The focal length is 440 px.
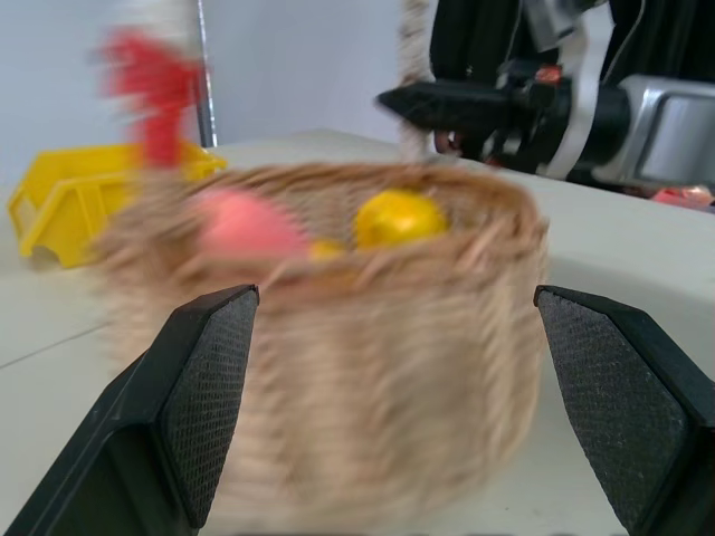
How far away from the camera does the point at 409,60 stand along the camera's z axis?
0.761ft

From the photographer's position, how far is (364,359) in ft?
0.426

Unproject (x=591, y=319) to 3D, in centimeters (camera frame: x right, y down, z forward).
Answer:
(4.4, 0.9, 8.2)

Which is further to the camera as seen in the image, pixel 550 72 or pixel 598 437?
pixel 550 72

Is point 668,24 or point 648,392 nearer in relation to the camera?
point 648,392

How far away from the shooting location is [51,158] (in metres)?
0.431

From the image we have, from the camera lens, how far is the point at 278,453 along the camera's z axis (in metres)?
0.140

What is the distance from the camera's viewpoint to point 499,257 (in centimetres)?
13.8

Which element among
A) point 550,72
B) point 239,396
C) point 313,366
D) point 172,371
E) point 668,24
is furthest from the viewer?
point 668,24

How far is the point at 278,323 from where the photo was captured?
121 mm

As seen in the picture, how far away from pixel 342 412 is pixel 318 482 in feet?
0.093

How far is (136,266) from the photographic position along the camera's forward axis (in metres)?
0.127

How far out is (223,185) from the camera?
247 mm

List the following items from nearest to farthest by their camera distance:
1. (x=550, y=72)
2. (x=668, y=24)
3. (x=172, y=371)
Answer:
(x=172, y=371)
(x=550, y=72)
(x=668, y=24)

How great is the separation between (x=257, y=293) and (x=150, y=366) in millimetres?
39

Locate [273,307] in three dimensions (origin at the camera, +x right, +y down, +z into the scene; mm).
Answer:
(-23, 10, 119)

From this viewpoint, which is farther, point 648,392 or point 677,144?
point 677,144

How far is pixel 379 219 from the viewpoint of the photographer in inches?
8.57

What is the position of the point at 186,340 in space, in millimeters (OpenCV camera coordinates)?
(-28, 11, 71)

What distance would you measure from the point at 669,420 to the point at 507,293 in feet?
0.276

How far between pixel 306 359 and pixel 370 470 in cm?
4.8

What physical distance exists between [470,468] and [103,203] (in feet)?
1.165

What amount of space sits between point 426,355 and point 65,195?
0.352 metres
